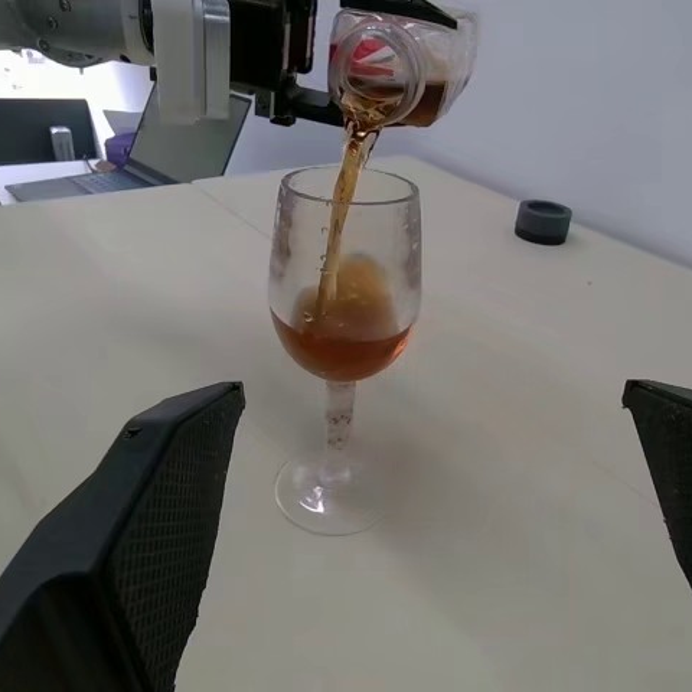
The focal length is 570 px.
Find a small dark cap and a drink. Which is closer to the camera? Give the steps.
Small dark cap: pixel (542, 219), depth ≈ 65.8 cm
Drink: pixel (343, 345), depth ≈ 23.9 cm
Compare the depths: 23.9 < 65.8
Answer: drink
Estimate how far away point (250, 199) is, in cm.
70.7
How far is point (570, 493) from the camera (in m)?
0.326
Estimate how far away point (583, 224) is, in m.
0.734
